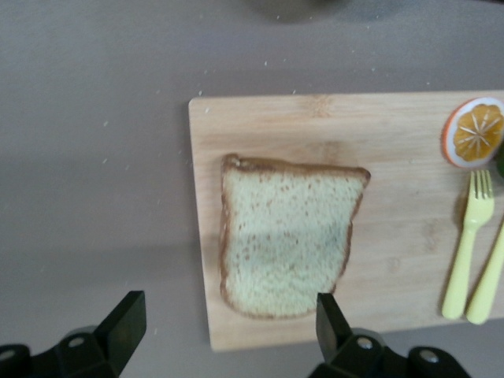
> Does the orange slice at column 474, row 131 lie left or right of the jaws? Tell me briefly.
It's right for the orange slice at column 474, row 131.
> By how much, and which way, is the yellow-green fork at column 465, row 239 off to the side of the gripper? Tell me briefly.
211 mm right, roughly.
> what's the forward distance to the orange slice at column 474, row 131 from the fingertips along the approach axis
Tell me briefly.
About 95 mm along the axis.
> What is the projected distance from the fingertips to the yellow-green fork at column 465, row 239 along the approach direction? Tell me briefly.
Roughly 118 mm ahead of the tips.
> What is the up/down distance the TCP must travel in the tool frame to align with the orange slice at column 474, row 131? Tell me briefly.
Approximately 98 mm up.
